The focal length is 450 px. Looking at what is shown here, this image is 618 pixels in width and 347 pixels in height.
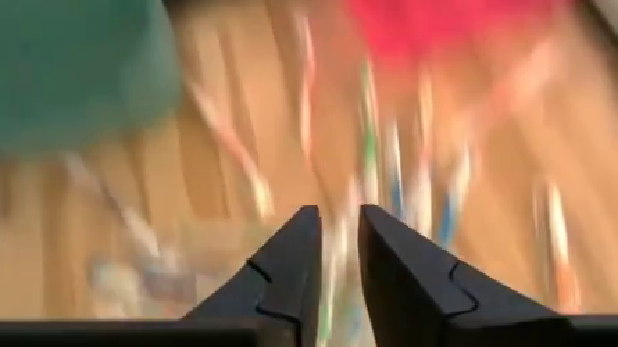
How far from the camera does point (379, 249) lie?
0.290 ft

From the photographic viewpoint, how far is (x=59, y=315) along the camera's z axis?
0.460 m

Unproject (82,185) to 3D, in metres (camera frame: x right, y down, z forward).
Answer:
(-0.257, 0.013, 0.510)

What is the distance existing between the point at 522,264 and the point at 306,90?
0.283m

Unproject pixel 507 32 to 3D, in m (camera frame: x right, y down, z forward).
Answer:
(0.227, -0.162, 0.509)

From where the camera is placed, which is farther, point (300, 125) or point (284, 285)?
point (300, 125)

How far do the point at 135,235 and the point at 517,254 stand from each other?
38.0 cm

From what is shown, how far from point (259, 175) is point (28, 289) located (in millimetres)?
269

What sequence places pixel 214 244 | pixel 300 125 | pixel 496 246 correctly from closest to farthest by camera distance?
pixel 496 246, pixel 214 244, pixel 300 125

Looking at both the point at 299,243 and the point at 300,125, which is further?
the point at 300,125

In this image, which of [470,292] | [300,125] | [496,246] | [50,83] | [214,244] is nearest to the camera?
[470,292]

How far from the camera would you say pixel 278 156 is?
49.1 cm

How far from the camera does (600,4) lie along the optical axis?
49.8 centimetres

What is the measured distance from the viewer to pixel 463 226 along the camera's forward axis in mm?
438

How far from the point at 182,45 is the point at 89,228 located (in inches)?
9.73

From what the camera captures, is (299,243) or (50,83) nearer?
(299,243)

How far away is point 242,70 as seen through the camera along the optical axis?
1.765ft

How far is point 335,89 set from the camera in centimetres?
51.1

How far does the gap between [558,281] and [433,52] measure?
0.885 feet

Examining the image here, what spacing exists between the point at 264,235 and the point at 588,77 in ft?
1.250

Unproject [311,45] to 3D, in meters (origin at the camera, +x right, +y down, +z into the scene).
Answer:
(0.003, -0.154, 0.535)

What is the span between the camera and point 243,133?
0.505 meters

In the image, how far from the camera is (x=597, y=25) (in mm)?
496
